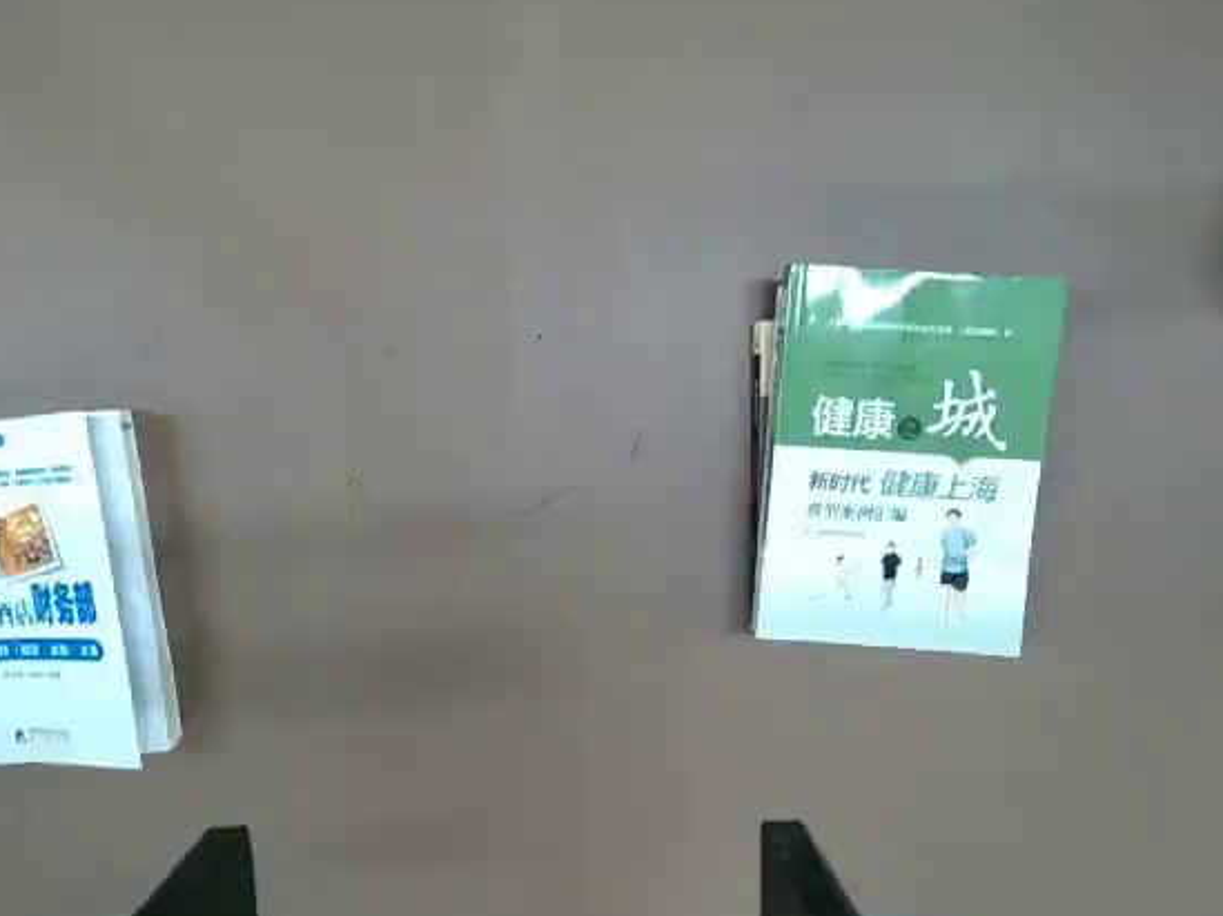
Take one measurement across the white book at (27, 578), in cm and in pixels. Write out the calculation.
Real size ≈ 23.6 cm
Edge pixels: (3, 420), (56, 763)
Size in the image = √((56 - 3)² + (763 - 420)²) = 347 px
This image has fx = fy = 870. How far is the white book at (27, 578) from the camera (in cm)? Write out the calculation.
Distance from the camera = focal length · real size / size in the image = 870 · 23.6 / 347 = 59.2 cm
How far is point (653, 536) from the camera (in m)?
0.60
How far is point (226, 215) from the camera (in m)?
0.57
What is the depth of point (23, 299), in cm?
58.4
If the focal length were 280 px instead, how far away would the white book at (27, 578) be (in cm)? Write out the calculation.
Distance from the camera = focal length · real size / size in the image = 280 · 23.6 / 347 = 19.0 cm
